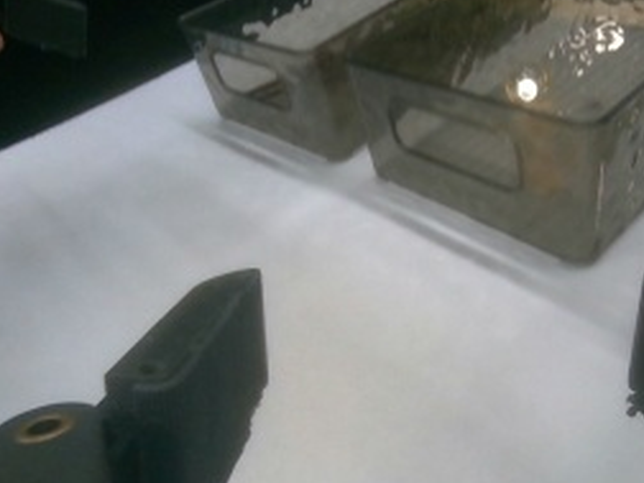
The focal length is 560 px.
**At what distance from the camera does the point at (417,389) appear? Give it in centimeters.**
22.2 centimeters.

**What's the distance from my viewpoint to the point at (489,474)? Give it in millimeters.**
Maybe 187 millimeters.

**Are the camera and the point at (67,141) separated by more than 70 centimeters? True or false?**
false

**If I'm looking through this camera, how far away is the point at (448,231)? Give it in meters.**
0.289 meters from the camera.

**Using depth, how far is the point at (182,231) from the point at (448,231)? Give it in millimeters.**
Roughly 165 millimeters.

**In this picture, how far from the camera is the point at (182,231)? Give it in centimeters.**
Around 35.6 centimeters.

